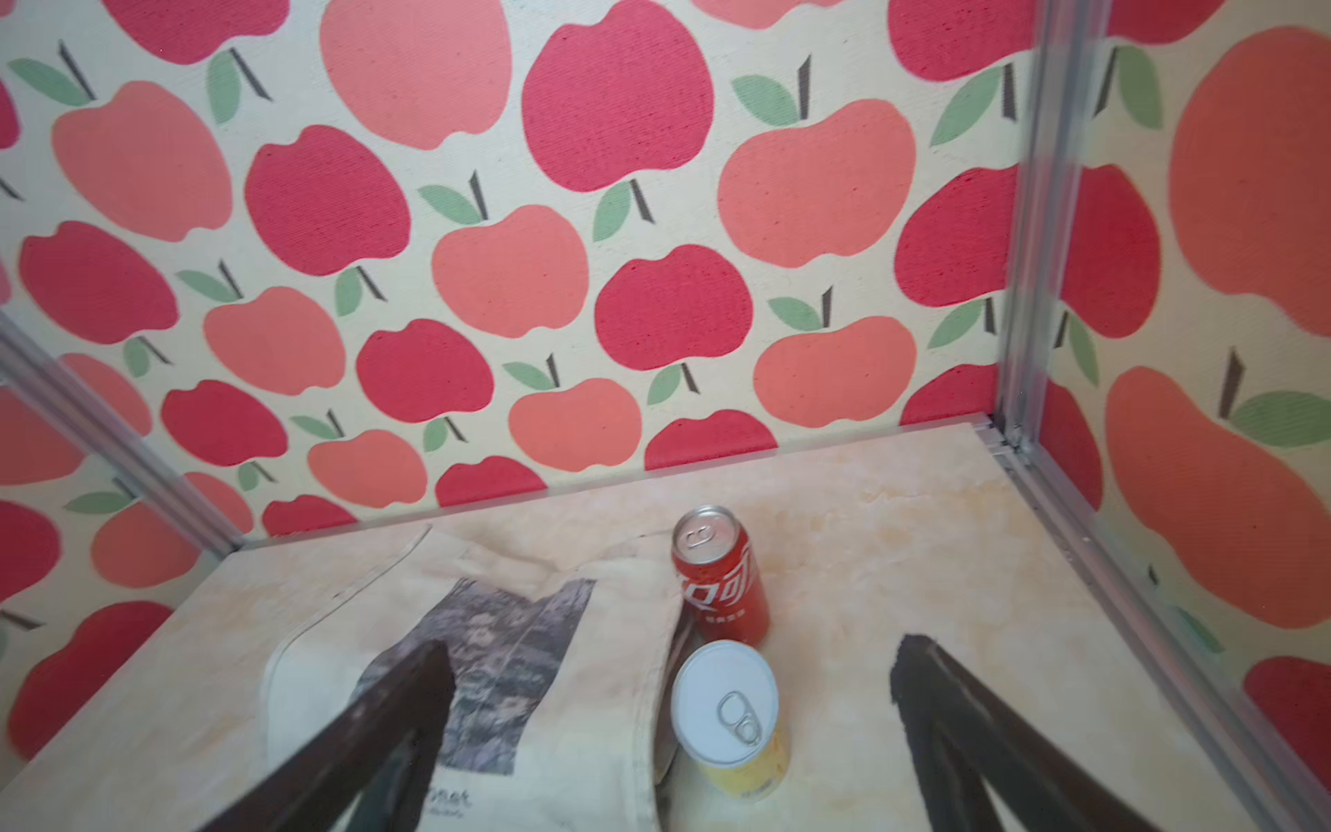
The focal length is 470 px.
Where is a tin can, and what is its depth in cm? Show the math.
Location: (709, 550)
Edges: (683, 588), (757, 568)
Apparent span = √((757 - 683)² + (588 - 568)²) = 77 px
Real span ≈ 5.9 cm
Depth = focal length · real span / apparent span = 470 · 5.9 / 77 = 36.0 cm
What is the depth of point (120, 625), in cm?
68.3
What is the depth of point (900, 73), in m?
0.424
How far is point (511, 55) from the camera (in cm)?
43.3
